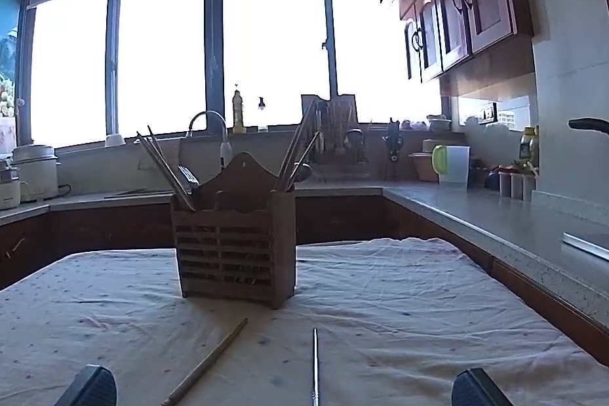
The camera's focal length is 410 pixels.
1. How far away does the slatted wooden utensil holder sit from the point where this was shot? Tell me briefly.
0.488 meters or so.
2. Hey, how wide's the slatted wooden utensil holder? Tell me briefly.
0.159 meters or so.
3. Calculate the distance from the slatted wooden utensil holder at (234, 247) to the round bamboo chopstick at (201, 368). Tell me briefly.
That's roughly 0.189 meters.
